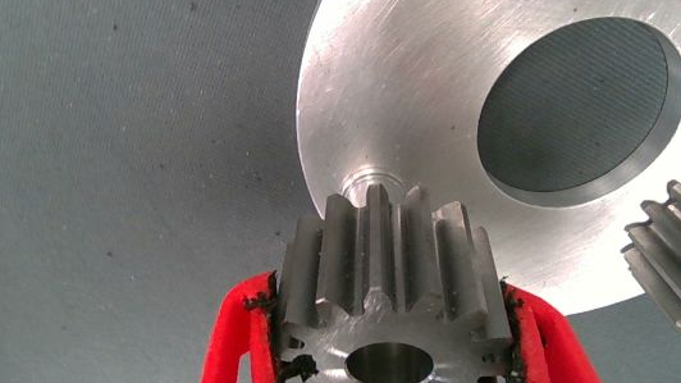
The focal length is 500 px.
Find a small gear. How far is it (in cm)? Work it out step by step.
Position in the image: (392, 300)
Edge pixels: (279, 303), (502, 303)
Size in pixels = 502 - 279 = 223 px
Real size ≈ 3.7 cm
Distance from the camera = focal length * real size / size in pixels = 500 * 3.7 / 223 = 8.3 cm
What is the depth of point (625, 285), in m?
0.159
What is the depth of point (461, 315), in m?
0.078
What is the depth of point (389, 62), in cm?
11.7
